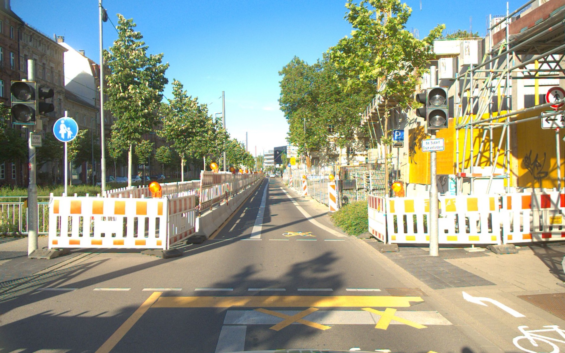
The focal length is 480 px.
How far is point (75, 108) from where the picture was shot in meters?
71.9

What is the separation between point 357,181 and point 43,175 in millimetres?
51557

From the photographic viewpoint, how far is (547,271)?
7200mm

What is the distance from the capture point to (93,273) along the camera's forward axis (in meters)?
7.49

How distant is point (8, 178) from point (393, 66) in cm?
5298

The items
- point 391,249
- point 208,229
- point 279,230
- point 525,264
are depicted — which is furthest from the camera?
point 279,230

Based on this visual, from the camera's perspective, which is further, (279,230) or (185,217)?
(279,230)

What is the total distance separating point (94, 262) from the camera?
855 cm

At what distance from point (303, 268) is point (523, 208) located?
448 centimetres

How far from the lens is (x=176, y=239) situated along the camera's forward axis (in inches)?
375

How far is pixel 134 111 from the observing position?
15.2 m

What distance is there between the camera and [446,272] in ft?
24.6

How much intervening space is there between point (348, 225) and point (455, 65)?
690 inches

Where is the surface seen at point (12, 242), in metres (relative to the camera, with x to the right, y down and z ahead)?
(-6.20, 1.49, 10.71)

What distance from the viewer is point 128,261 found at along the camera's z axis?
8509 mm

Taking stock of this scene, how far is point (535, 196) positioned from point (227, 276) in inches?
237

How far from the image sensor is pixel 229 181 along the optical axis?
19504mm

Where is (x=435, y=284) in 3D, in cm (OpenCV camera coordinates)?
(212, 152, 679)

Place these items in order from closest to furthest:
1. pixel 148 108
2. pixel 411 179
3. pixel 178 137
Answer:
1. pixel 148 108
2. pixel 411 179
3. pixel 178 137

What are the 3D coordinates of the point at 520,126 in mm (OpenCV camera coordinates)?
(6353, -1216, 12935)

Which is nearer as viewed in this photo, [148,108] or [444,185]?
[444,185]

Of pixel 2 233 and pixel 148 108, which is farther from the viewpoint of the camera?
pixel 148 108

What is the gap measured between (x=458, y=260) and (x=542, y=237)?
2.13m
